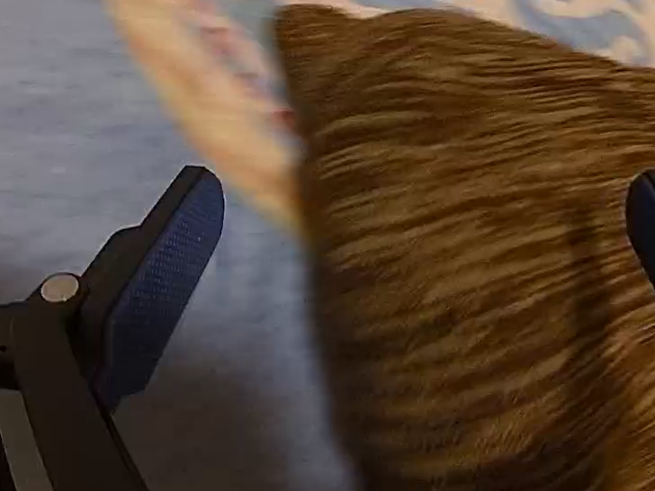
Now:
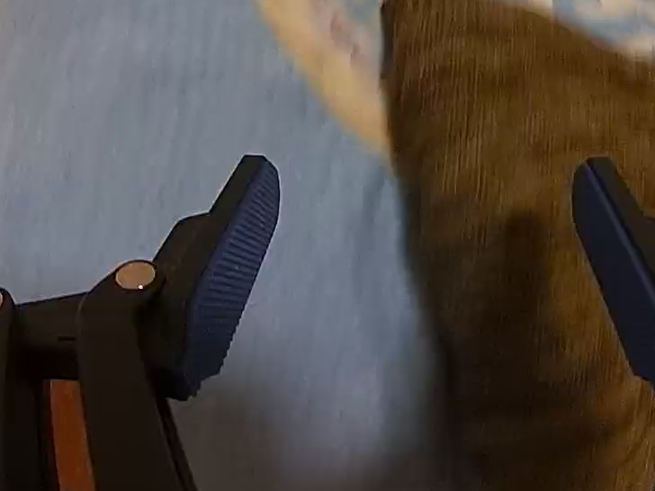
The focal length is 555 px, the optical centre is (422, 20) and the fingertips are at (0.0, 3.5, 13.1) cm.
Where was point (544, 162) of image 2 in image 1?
[514, 189]
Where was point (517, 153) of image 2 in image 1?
[478, 185]
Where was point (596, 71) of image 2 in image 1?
[580, 89]
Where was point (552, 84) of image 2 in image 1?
[524, 106]
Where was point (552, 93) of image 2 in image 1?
[524, 115]
